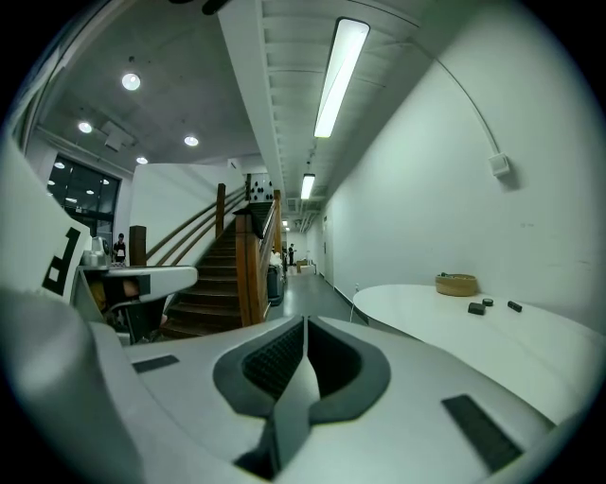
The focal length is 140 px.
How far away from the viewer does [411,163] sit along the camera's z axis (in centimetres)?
86.9

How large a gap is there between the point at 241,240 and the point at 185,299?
157.1 cm

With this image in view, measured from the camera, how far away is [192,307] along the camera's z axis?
1.50 metres

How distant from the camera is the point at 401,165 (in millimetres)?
979

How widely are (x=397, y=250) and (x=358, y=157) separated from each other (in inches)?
56.52

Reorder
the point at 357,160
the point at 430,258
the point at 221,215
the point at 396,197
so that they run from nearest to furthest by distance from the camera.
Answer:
the point at 430,258 < the point at 396,197 < the point at 357,160 < the point at 221,215

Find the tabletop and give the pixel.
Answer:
(473, 325)

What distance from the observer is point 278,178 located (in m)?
2.81

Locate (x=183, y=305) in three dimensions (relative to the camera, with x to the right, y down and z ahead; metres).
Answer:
(-1.641, 0.822, 1.514)

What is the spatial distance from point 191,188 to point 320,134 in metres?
2.52

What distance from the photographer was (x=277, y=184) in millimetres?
3140

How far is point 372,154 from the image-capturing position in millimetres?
1412

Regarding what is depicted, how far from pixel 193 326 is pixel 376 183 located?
8.842 ft

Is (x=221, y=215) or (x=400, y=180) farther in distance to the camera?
(x=221, y=215)

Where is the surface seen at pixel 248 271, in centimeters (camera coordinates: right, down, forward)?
(-43.9, 20.9, 107.8)

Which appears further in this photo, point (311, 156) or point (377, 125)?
point (311, 156)

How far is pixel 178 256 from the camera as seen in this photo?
1845 millimetres

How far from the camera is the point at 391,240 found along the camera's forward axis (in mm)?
1241
